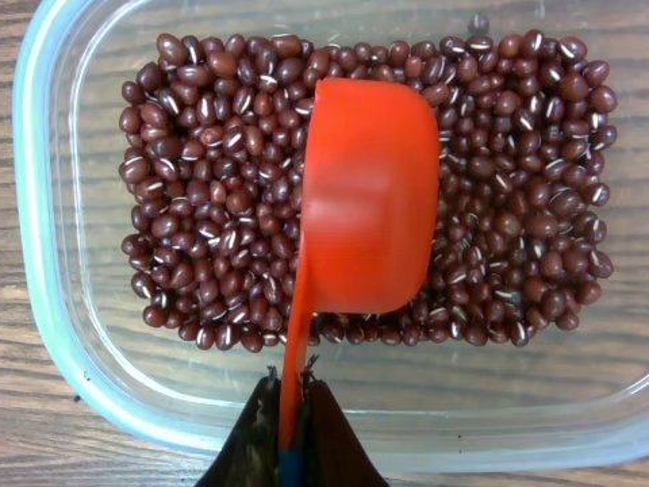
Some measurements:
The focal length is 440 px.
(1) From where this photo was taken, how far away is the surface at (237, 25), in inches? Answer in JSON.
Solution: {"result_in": 6.2}
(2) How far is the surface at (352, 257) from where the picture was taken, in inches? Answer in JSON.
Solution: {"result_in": 3.8}
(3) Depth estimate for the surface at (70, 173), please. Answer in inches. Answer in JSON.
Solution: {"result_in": 6.5}
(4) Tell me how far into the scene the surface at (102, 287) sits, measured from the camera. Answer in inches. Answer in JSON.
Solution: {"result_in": 6.7}
